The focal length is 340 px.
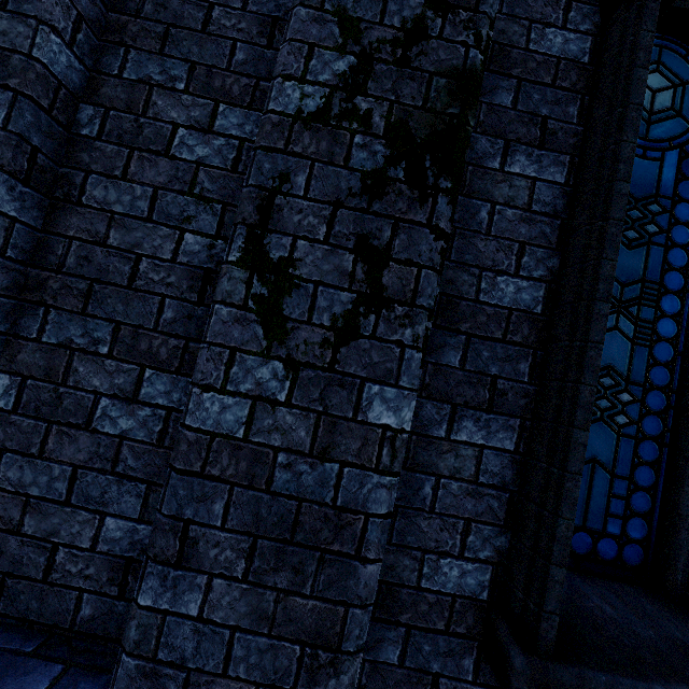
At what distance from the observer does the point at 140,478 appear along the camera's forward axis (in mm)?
1736

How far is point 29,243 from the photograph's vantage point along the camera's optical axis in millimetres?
1781

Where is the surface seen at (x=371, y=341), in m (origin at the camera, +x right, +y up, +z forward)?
(0.12, 0.01, 1.53)

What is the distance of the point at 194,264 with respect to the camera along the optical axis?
6.01 ft

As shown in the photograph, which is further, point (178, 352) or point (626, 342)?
point (626, 342)

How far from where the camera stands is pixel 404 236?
158 cm

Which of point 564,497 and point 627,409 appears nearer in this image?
point 564,497

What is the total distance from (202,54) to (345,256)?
1.50 metres

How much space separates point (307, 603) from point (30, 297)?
2.02 metres

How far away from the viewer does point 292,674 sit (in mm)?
1415

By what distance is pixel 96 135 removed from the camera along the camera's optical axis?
1872mm

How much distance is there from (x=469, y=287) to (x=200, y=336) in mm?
1454

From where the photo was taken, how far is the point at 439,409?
1804 millimetres

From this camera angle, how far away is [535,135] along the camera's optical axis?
1.94 meters

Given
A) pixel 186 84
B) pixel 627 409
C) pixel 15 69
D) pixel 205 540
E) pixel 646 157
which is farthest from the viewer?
pixel 646 157

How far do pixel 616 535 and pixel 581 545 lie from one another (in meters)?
0.24

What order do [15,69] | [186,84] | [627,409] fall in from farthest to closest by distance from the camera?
[627,409] → [186,84] → [15,69]

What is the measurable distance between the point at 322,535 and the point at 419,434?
26.7 inches

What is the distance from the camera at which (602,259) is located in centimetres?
162

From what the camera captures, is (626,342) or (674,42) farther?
(674,42)

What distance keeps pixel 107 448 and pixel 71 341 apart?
0.58m

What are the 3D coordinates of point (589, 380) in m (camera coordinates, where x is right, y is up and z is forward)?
(1.11, -0.16, 1.56)

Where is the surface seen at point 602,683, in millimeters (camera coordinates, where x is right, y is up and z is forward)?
(1069, -1403, 1428)
